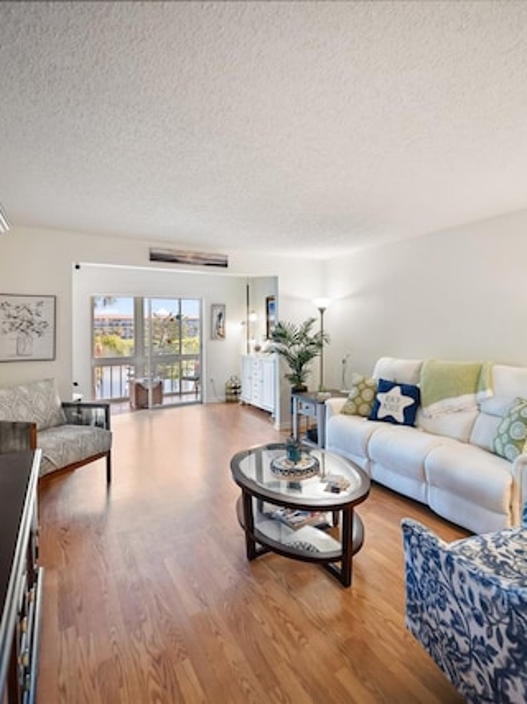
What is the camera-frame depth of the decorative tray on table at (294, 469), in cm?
243.0
